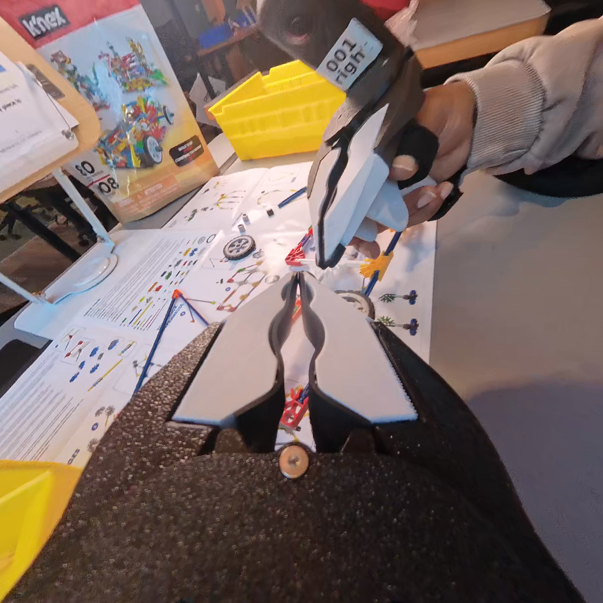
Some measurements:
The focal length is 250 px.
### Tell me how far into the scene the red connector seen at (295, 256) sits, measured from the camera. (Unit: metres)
Around 0.286 m.

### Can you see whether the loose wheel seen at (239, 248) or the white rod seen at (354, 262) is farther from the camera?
The loose wheel.

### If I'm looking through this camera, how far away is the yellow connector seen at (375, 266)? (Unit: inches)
Around 8.9 in.

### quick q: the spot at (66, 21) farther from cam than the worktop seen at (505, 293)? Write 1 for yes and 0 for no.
1

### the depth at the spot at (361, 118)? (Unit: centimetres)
Around 17.5 cm.

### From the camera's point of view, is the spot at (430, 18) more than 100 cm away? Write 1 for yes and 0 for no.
0

